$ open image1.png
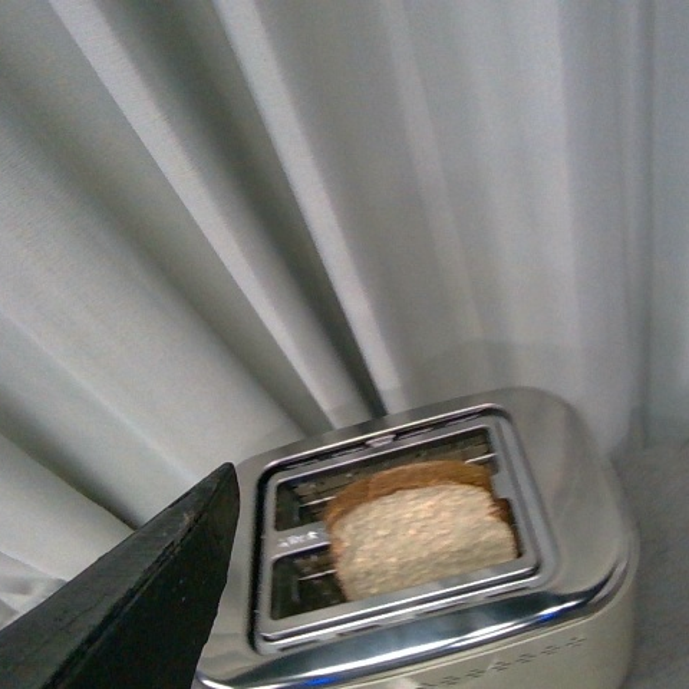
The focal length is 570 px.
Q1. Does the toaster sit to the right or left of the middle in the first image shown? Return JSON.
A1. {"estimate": "right"}

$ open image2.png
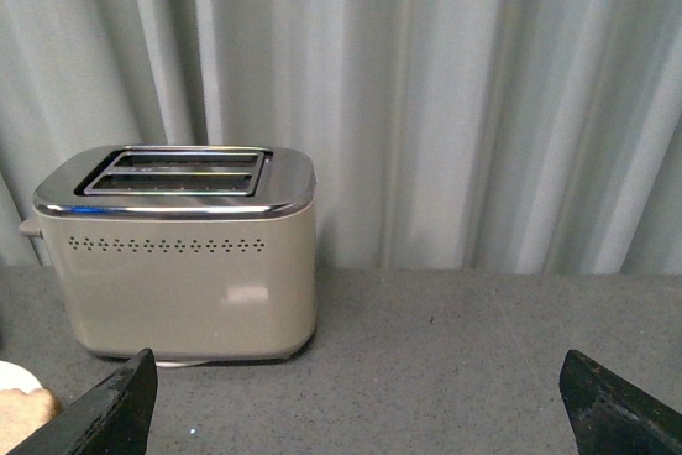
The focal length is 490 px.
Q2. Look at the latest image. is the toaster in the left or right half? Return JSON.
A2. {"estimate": "left"}

